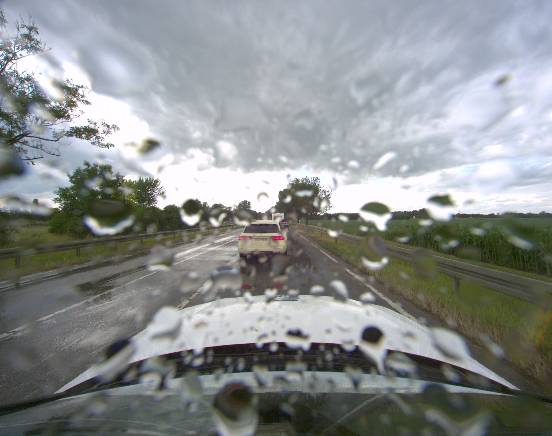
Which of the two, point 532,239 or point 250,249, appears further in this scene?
point 532,239

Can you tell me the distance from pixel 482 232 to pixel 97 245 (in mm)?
18916

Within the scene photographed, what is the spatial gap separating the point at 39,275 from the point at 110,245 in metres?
6.93

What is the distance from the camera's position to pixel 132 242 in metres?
13.9

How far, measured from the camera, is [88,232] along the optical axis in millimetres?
25366

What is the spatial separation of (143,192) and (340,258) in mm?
49654

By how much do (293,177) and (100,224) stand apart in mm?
34511

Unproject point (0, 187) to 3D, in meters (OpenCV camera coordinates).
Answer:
(-22.87, -2.40, 16.93)

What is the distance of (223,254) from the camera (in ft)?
29.3

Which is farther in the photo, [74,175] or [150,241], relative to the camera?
[74,175]

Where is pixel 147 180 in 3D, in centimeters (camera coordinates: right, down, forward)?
(-2902, -787, 4529)

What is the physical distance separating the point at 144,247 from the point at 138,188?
40.4 m

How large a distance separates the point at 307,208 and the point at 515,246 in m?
37.7

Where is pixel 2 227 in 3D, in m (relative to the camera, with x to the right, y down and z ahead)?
(-24.42, 0.91, 18.16)

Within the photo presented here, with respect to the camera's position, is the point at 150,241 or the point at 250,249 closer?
the point at 250,249

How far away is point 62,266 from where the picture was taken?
7.21 m

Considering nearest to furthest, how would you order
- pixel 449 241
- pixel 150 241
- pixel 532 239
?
1. pixel 532 239
2. pixel 449 241
3. pixel 150 241

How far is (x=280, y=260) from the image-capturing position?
23.1 ft

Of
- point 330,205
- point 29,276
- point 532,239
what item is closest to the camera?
point 29,276

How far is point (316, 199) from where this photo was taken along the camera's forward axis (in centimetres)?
4091

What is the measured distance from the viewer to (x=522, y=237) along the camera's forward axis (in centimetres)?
980

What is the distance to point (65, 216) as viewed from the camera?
29582 mm

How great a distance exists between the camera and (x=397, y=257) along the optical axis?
18.0 ft
